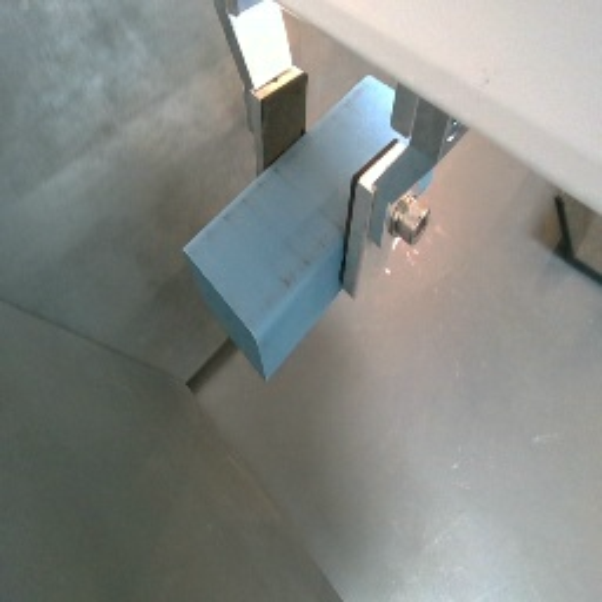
**Judging by depth only, is the spot at pixel (24, 111) nearer to the viewer than the spot at pixel (375, 226)? Write 1 for yes and 0 for no.**
0

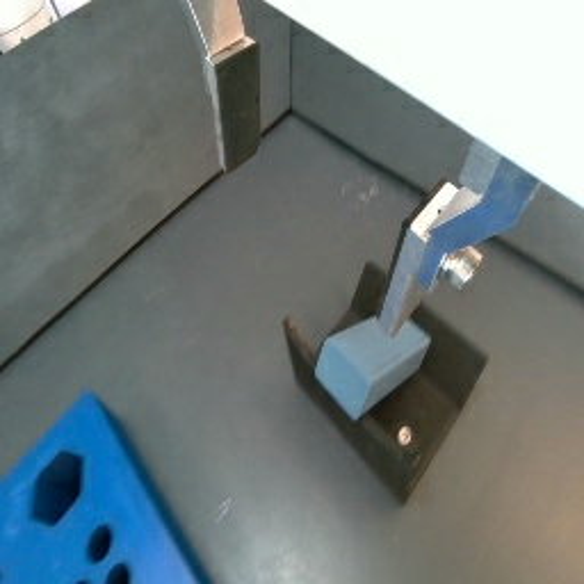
**Judging by depth only, is the spot at pixel (473, 226) nearer to the viewer than the spot at pixel (144, 167)? Write 1 for yes and 0 for no.**
1

